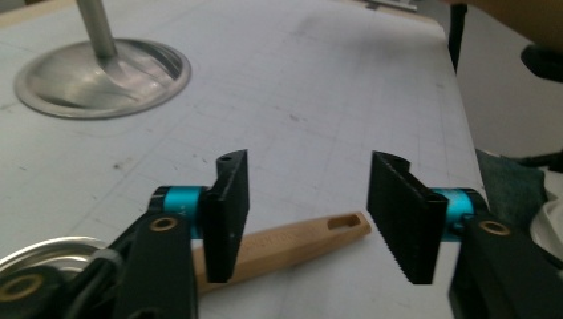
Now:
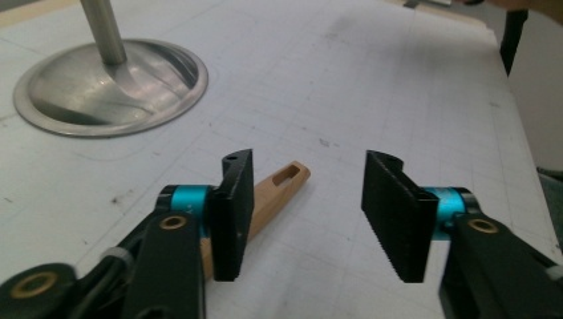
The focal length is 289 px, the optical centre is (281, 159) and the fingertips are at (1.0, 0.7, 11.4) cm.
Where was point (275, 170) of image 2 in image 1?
[252, 140]
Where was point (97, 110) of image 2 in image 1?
[93, 97]
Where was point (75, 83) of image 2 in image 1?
[71, 74]
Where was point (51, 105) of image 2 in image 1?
[51, 93]
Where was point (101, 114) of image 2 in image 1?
[97, 99]
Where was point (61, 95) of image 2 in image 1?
[60, 84]
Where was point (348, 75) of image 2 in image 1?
[315, 64]
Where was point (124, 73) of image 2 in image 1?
[114, 66]
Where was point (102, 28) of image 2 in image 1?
[96, 25]
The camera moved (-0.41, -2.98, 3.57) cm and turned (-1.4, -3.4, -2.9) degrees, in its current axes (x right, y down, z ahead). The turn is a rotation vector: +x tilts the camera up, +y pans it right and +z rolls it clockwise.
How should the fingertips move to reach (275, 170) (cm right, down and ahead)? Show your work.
Same point in image 1: (252, 140)
Lens distortion: small
Without the rotation = (252, 140) rotated by (1.4, 3.4, 2.9) degrees = (270, 132)
Shift in y = 132 − 170 = -38 px
Pixels from centre = 132 − 159 = -27 px
Depth = (focal length × move down − pixels from centre × move ahead) / shift = (289 × (-2.98) − (-27) × 3.57) / (-38) = (-861.22 − (-96.39)) / (-38) = -764.83 / (-38) = 20.1 cm
Right of the camera = (x − centre x) × depth / focal length = (275 − 281) × 20.1 / 289 = -0.4 cm
Down from the camera = (y − centre y) × depth / focal length = (170 − 159) × 20.1 / 289 = 0.8 cm
From the fingertips = (right, down, depth) − fingertips = (-0.4, 0.8, 20.1) − (1.0, 0.7, 11.4) = (-1.4, 0.1, 8.7) cm
Between the fingers? no
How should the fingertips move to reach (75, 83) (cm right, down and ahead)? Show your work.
Same point in image 1: (71, 74)
Lens distortion: small
Without the rotation = (71, 74) rotated by (1.4, 3.4, 2.9) degrees = (99, 60)
Shift in x = 99 − 75 = 24 px
Pixels from centre = 99 − 281 = -182 px
Depth = (focal length × move right − pixels from centre × move ahead) / shift = (289 × (-0.41) − (-182) × 3.57) / 24 = (-118.49 − (-649.74)) / 24 = 531.25 / 24 = 22.1 cm
Right of the camera ≈ -16.0 cm
Down from the camera ≈ -5.9 cm
From the fingertips = (right, down, depth) − fingertips = (-16.0, -5.9, 22.1) − (1.0, 0.7, 11.4) = (-17.0, -6.6, 10.7) cm
Between the fingers? no
